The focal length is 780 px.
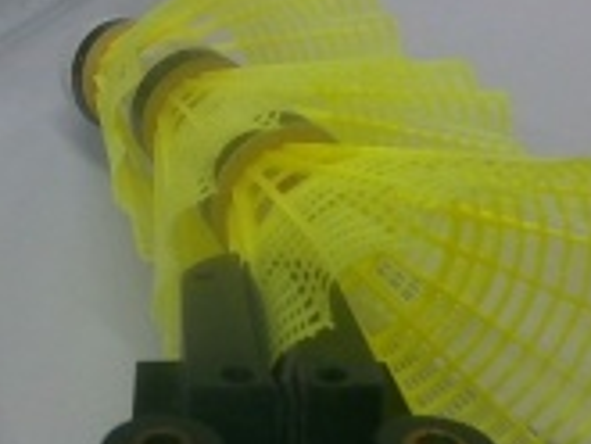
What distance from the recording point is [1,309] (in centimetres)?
16.0

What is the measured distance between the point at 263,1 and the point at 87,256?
69 millimetres

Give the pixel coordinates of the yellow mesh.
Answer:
(463, 220)

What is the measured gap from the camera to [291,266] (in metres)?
0.10

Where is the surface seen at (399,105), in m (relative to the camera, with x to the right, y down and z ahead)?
(0.019, -0.021, 0.151)

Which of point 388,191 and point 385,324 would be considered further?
point 385,324

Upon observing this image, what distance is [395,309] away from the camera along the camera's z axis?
0.15m

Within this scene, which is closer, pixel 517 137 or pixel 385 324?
pixel 385 324

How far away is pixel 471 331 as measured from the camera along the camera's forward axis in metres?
0.14

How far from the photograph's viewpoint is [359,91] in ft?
0.48

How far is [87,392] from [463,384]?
0.227ft

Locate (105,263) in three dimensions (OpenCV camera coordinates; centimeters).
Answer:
(-4.2, 0.9, 16.7)

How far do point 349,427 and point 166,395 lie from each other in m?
0.02

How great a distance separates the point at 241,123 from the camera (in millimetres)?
129

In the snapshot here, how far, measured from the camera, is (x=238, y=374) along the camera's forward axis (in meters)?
0.08

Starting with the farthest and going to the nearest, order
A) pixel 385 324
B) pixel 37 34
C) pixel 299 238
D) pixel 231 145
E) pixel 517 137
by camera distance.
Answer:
pixel 37 34 → pixel 517 137 → pixel 385 324 → pixel 231 145 → pixel 299 238

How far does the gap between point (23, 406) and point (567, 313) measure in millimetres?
100

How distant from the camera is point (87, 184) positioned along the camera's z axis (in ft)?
0.60
